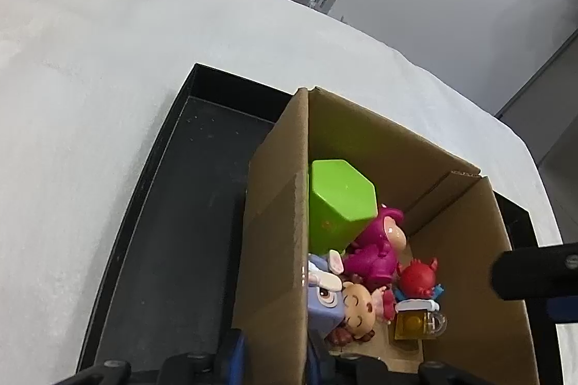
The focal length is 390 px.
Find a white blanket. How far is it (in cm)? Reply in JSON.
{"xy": [67, 44], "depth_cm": 30.5}
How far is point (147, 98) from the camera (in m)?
0.302
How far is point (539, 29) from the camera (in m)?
1.114
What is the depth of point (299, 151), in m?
0.171
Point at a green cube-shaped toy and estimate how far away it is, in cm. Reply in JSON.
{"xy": [342, 197], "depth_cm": 22.4}
